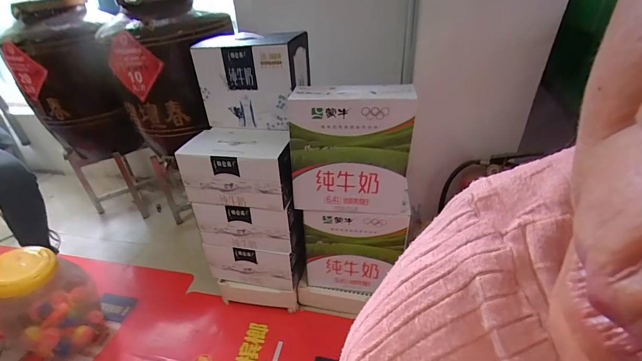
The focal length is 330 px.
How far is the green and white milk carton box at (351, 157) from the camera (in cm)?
78.8
